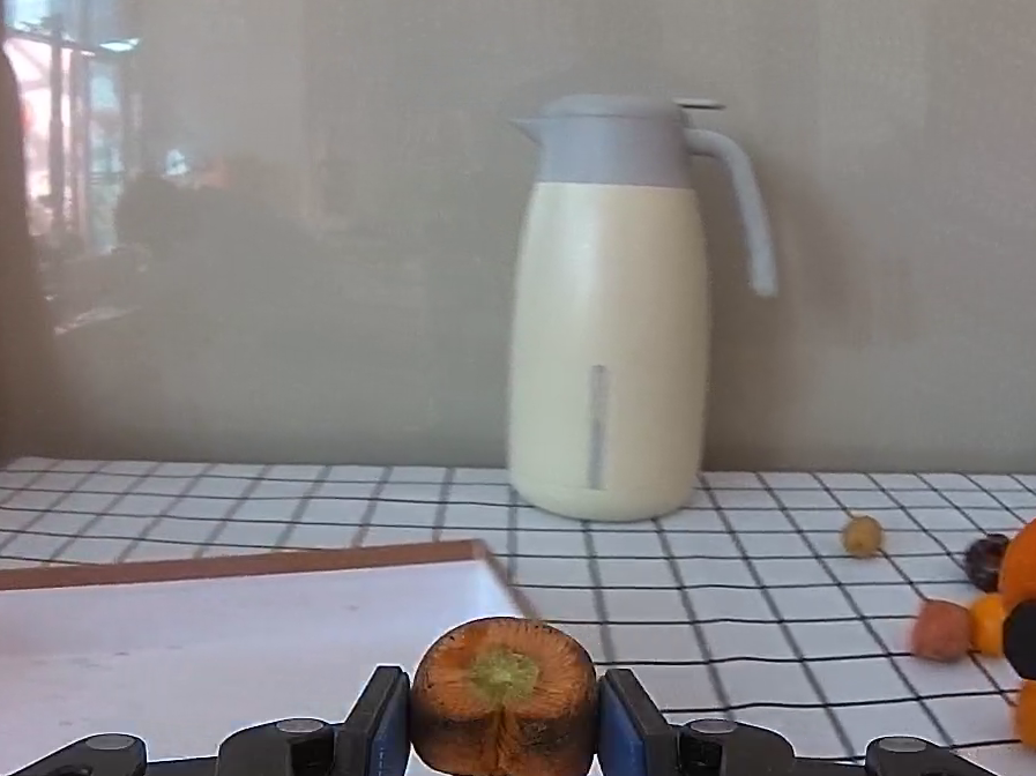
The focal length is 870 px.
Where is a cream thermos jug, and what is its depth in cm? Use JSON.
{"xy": [611, 296], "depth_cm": 52.7}
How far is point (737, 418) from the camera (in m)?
0.695
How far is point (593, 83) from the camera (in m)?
0.619
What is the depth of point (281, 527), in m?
0.559
